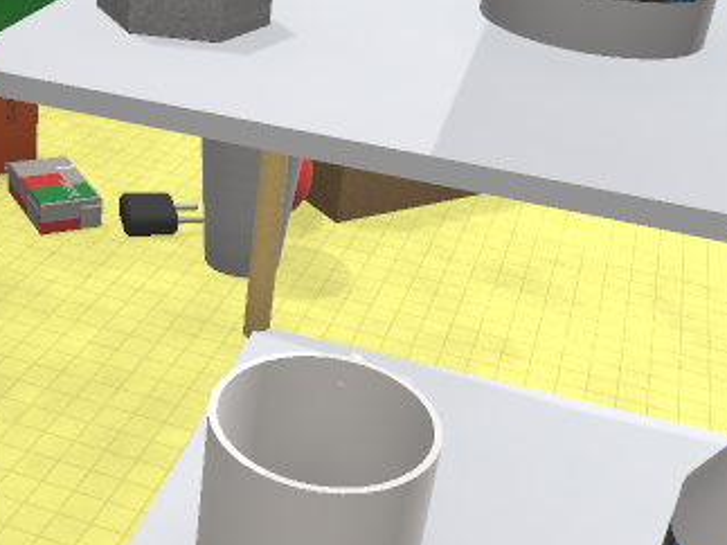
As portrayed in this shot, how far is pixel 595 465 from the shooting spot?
573mm

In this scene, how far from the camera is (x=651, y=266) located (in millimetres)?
786

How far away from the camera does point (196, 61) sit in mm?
262

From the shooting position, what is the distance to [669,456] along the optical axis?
58.9 cm

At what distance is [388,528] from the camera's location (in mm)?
414

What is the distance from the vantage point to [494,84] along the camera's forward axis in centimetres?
27.4

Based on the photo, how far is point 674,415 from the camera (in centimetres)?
63.2

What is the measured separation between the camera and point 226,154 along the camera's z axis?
0.65 meters
